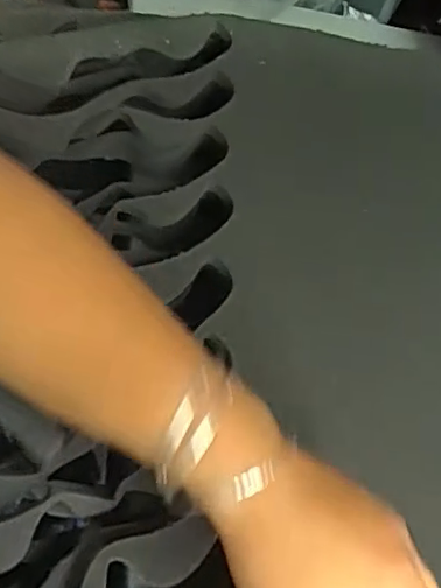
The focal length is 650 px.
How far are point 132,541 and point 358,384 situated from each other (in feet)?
0.92

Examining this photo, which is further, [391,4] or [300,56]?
[391,4]

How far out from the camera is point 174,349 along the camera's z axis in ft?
1.03

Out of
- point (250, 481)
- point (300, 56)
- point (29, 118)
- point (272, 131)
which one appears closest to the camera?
point (250, 481)

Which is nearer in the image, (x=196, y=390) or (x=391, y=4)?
(x=196, y=390)

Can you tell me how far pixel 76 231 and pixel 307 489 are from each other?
16.1 centimetres

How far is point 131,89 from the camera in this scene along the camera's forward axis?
49.3 cm

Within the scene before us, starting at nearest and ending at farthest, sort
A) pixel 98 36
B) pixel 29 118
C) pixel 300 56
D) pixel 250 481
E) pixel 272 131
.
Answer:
pixel 250 481, pixel 29 118, pixel 98 36, pixel 300 56, pixel 272 131

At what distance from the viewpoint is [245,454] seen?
0.993 ft

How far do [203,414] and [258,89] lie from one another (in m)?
0.40

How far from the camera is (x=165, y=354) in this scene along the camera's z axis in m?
0.31

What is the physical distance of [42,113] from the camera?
45.4 cm

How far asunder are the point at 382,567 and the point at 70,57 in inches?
15.92

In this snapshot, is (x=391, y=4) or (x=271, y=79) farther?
(x=391, y=4)

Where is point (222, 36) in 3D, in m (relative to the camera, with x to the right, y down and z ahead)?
(0.001, -0.219, 0.529)

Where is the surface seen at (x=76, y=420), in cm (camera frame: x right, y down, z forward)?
(-6.8, 5.8, 32.9)

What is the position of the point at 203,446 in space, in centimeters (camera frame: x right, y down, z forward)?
(-0.7, 6.6, 30.4)

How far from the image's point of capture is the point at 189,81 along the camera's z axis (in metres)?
0.51

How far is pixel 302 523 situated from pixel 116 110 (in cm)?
31.9

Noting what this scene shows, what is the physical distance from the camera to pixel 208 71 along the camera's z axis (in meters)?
0.51

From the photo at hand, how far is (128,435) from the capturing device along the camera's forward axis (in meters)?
0.32

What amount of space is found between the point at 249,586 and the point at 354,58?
1.524 feet

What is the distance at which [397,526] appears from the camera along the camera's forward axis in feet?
1.01
